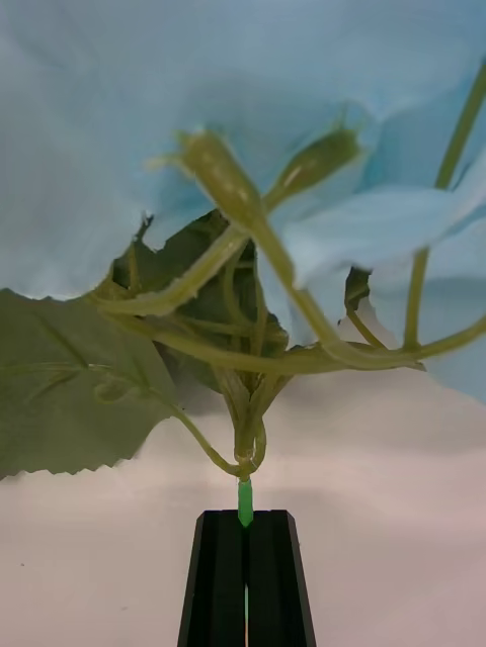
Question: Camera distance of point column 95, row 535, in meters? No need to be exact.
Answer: 0.19 m

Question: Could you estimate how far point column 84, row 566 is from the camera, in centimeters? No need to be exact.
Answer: 19 cm

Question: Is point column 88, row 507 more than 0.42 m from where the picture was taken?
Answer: nope

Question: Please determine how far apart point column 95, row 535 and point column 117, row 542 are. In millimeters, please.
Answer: 11 mm

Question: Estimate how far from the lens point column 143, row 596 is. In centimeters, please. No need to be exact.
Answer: 19 cm

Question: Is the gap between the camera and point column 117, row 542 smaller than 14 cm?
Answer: nope

